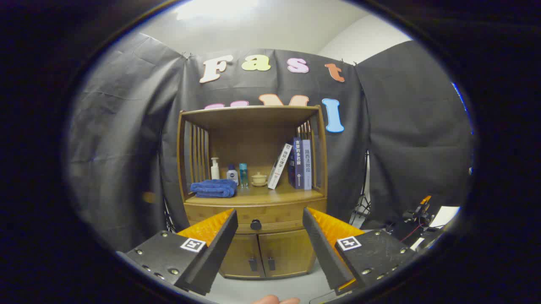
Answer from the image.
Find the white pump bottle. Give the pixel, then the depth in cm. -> (215,168), 70.0 cm
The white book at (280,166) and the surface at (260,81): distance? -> Close to 73.9 cm.
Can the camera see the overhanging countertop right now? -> no
